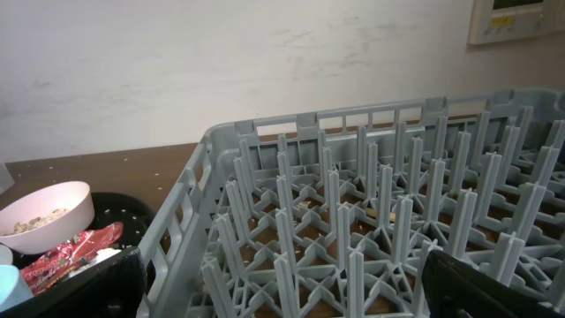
gripper lateral delta to the light-blue cup at (16,294) (millimetres; count right as positive): -204
EE vertical move in image to aim at the light-blue cup at (16,294): down
the light-blue cup at (16,294) depth along approach from fingertips (millimetres): 83
